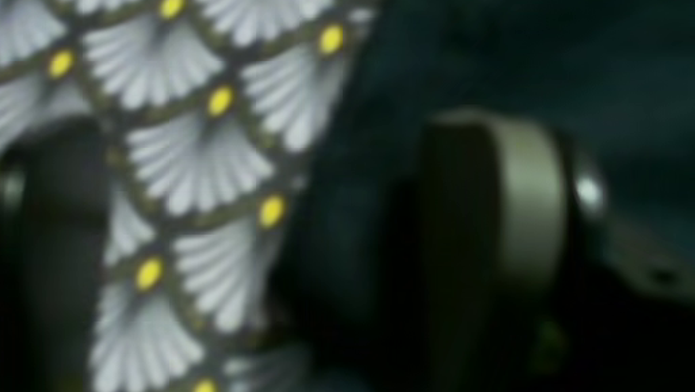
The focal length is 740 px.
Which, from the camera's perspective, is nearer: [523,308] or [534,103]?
[523,308]

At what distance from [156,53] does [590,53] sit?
0.09m

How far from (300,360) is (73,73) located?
0.08 meters

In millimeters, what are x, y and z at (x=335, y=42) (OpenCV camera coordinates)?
(-3, -33, 161)

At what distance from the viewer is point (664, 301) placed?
2.94 inches

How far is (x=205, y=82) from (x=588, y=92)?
8.0 centimetres

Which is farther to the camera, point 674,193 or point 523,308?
point 674,193

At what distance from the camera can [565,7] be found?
0.16 m

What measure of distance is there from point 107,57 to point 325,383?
0.09 metres

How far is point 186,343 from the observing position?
0.15 metres

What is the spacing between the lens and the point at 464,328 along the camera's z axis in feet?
0.31

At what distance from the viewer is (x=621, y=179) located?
0.484ft

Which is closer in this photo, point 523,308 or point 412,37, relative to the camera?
point 523,308

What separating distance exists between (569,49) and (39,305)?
0.12 meters

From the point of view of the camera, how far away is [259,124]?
15.7 centimetres

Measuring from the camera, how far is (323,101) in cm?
15.8

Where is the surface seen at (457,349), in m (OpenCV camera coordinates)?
(0.014, 0.020, 0.096)

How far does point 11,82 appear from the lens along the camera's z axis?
162 mm

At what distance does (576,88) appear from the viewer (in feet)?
0.51

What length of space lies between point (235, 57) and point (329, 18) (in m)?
0.02

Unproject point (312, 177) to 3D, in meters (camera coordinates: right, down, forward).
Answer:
(-0.008, -0.004, 0.152)
